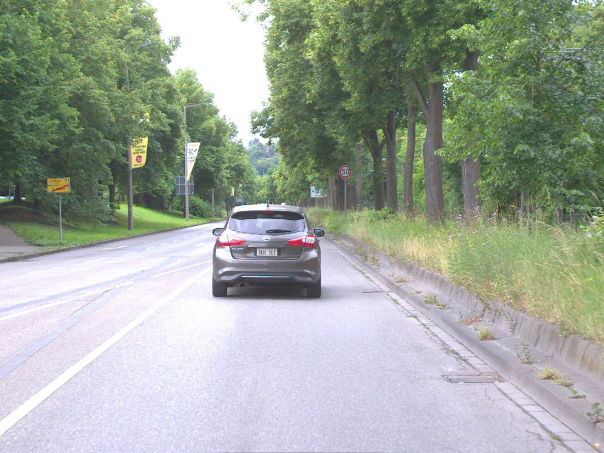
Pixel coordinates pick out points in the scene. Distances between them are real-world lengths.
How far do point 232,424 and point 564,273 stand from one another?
5885mm

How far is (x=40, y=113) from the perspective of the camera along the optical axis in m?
54.1

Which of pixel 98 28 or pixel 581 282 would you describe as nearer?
pixel 581 282

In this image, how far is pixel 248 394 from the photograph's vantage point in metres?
10.4

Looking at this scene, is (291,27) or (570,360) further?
(291,27)

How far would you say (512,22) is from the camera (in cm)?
2393

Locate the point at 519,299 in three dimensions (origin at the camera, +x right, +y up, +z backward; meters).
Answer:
(2.34, -0.78, -13.93)

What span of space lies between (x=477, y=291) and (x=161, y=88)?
55942 millimetres

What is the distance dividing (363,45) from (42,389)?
22721 mm

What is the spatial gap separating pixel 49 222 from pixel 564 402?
59.9 metres

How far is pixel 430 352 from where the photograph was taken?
45.0ft

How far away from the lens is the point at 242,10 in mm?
40536

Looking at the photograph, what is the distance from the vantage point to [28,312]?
18.0m

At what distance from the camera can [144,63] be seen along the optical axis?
7109 cm

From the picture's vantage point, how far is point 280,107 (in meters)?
64.6

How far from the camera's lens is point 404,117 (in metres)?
54.4

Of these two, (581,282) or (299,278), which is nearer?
(581,282)

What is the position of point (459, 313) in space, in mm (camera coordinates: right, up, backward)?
(2057, -1122, -16909)

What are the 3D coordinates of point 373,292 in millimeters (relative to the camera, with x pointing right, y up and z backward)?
(1299, -1183, -23348)

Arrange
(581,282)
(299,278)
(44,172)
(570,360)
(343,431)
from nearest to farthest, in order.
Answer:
(343,431), (570,360), (581,282), (299,278), (44,172)

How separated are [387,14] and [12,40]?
25.5 metres

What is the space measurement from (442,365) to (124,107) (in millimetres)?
56331

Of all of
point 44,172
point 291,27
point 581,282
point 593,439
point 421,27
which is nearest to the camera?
point 593,439
